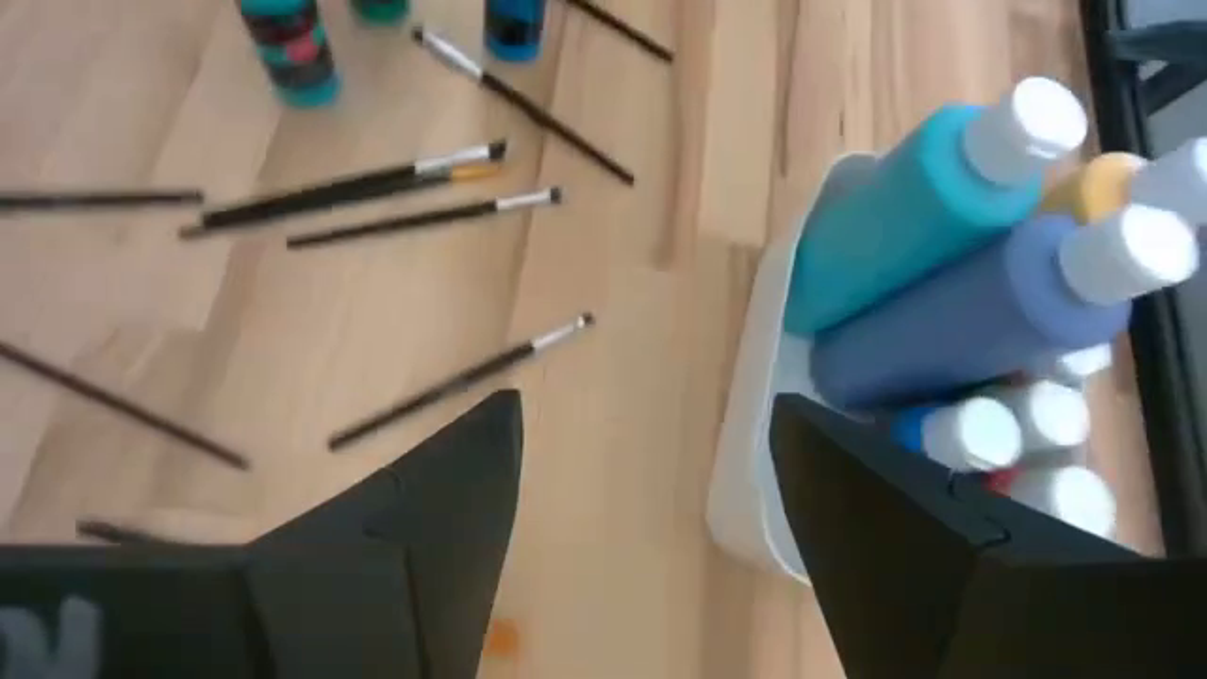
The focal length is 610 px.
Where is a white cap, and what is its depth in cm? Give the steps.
Position in the image: (1025, 132)
Opposite edges: (999, 100), (1049, 164)
Size in pixels = √((1049 - 999)² + (164 - 100)²) = 81 px
Physical size ≈ 2.6 cm
Distance from the camera = focal length × physical size / size in pixels = 610 × 2.6 / 81 = 19.6 cm
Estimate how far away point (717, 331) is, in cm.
33.3
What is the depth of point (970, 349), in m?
0.234
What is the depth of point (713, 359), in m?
0.328
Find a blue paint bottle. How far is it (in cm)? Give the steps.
Position in the image: (291, 68)
Opposite edges: (263, 59), (327, 37)
Size in pixels = √((327 - 263)² + (59 - 37)²) = 68 px
Physical size ≈ 3.1 cm
Distance from the camera = focal length × physical size / size in pixels = 610 × 3.1 / 68 = 27.8 cm
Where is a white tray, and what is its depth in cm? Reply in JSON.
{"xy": [747, 521], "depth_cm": 24.6}
